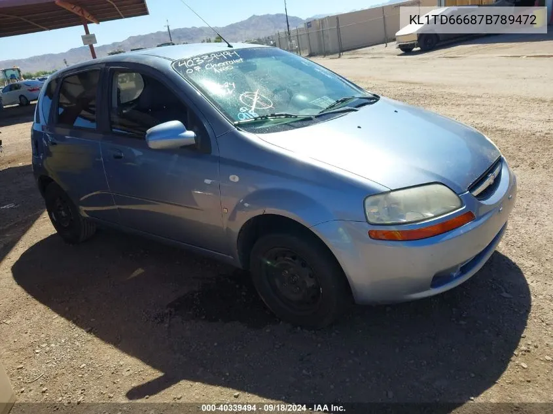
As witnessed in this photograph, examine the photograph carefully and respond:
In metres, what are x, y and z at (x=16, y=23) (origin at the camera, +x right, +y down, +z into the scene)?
(-10.92, -7.70, 19.38)

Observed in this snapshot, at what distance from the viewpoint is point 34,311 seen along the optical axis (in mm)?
3758

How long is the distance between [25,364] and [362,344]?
227cm

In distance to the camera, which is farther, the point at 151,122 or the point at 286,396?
the point at 151,122

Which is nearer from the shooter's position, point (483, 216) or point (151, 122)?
point (483, 216)

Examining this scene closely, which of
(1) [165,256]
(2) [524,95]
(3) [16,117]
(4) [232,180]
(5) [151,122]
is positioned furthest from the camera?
(3) [16,117]

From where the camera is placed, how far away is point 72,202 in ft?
14.7

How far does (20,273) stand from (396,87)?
9907 mm

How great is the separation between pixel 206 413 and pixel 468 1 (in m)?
33.9

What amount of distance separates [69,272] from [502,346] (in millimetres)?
3652

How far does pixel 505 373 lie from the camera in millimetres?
2463

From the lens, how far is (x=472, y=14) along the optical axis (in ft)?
70.5

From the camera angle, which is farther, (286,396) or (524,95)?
(524,95)

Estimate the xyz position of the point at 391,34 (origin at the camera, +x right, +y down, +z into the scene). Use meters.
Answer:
(8.77, -13.11, 35.12)

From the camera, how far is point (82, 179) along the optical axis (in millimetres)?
4156

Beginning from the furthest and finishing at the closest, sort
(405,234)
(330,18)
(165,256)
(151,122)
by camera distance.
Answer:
(330,18) > (165,256) > (151,122) > (405,234)

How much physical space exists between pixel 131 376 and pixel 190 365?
368 mm

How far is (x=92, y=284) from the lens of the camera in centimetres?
402

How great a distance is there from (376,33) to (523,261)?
35.3 metres

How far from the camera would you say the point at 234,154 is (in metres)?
2.95

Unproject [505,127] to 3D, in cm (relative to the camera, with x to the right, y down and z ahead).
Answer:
(340, -119, 685)

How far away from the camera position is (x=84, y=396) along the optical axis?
275 centimetres

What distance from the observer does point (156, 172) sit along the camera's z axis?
3422 mm
